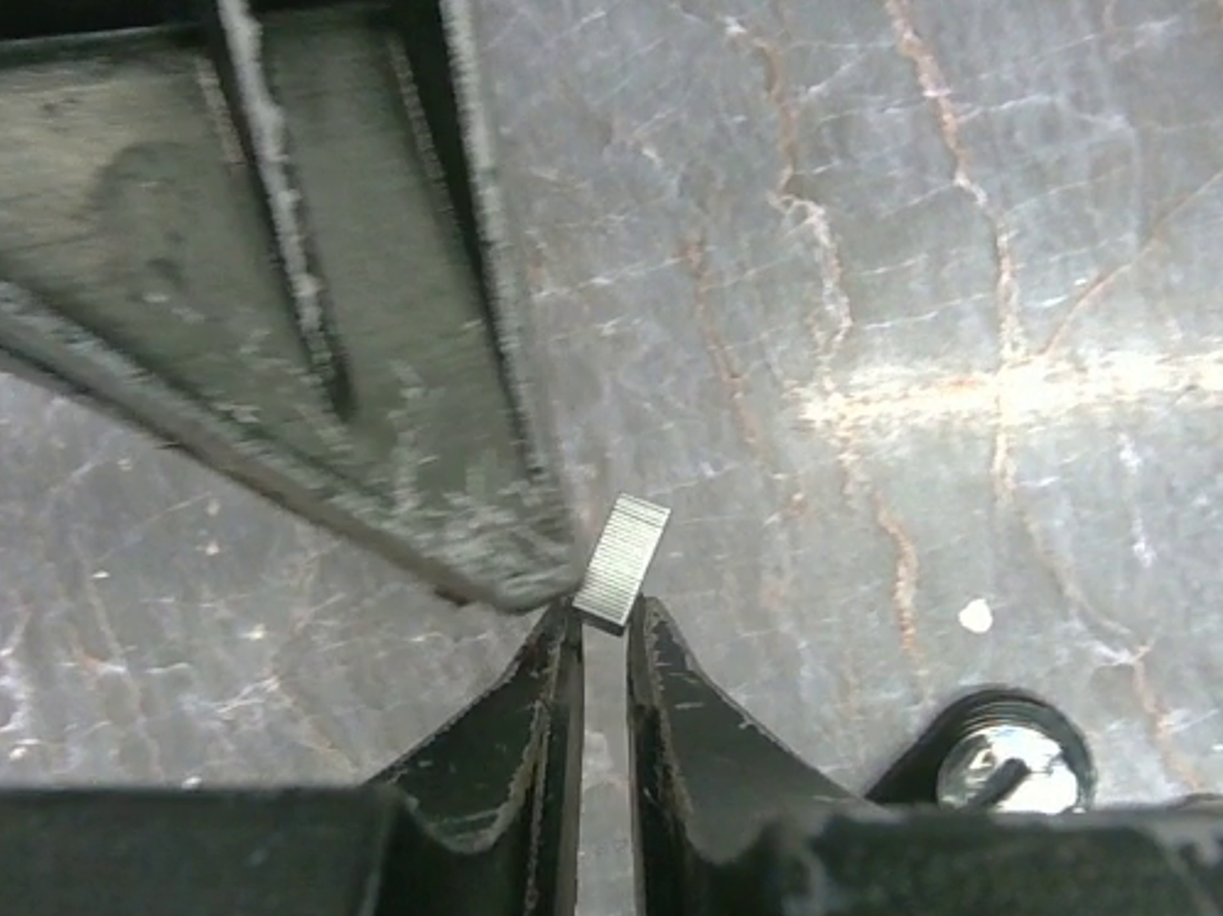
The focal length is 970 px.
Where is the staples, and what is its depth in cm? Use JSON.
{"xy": [622, 561], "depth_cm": 13.1}
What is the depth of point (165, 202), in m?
0.10
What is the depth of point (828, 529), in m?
0.23
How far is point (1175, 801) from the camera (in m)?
0.22
